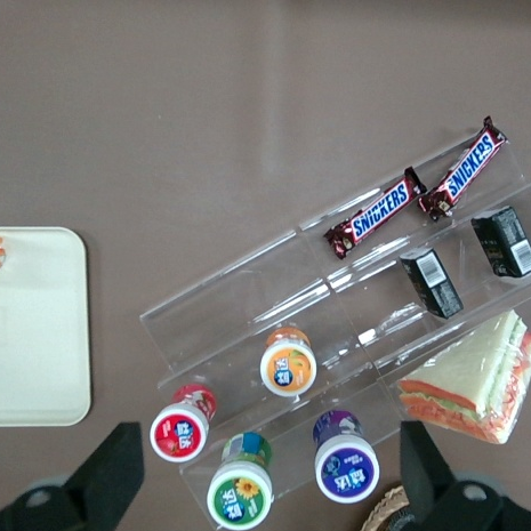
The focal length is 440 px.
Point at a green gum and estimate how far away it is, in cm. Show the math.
Pixel: (242, 495)
Endpoints: (210, 481), (271, 481)
Apparent size = 271 - 210 = 61 px
True size: about 5.2 cm
Depth = focal length * true size / apparent size = 440 * 5.2 / 61 = 37.5 cm
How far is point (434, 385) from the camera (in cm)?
39.9
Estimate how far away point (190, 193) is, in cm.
58.0
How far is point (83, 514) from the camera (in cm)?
10.3
